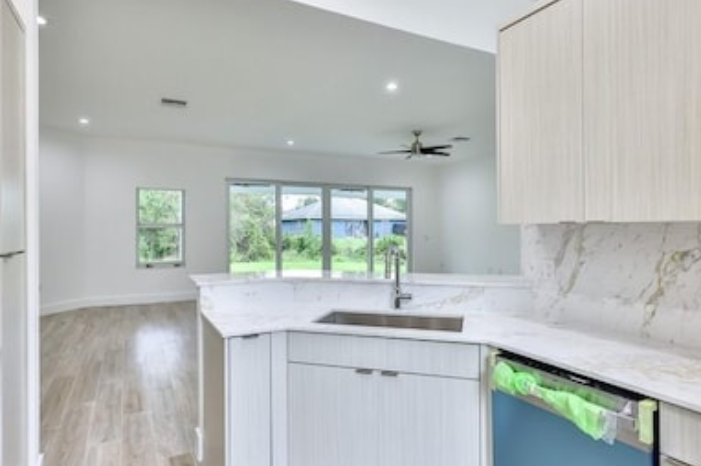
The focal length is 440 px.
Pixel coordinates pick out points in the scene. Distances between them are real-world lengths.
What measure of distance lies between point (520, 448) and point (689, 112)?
1.39m

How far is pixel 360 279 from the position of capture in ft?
8.97

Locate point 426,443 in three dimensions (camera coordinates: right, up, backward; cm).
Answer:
(34, -94, -197)

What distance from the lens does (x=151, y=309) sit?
24.0 feet

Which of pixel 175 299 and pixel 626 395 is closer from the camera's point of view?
pixel 626 395

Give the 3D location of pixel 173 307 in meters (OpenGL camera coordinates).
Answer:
(-3.02, -1.27, -7.50)

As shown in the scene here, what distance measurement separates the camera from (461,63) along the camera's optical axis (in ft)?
13.0

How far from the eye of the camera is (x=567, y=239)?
235cm

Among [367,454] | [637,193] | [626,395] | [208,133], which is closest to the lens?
[626,395]

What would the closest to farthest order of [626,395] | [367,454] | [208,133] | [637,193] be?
[626,395], [637,193], [367,454], [208,133]

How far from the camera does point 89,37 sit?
347 cm

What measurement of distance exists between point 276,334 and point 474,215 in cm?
801

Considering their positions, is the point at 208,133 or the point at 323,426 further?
the point at 208,133

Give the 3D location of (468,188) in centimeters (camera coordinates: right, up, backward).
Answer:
(259, 99, -960)

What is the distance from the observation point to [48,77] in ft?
14.6

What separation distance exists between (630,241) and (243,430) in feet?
6.62

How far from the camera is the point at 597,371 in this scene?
150cm

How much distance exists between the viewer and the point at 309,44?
3.55m

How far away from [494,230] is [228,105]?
19.0ft

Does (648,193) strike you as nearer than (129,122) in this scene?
Yes

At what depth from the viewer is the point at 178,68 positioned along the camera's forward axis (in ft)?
13.7

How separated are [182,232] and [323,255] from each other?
114 inches

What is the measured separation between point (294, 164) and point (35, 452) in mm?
7217
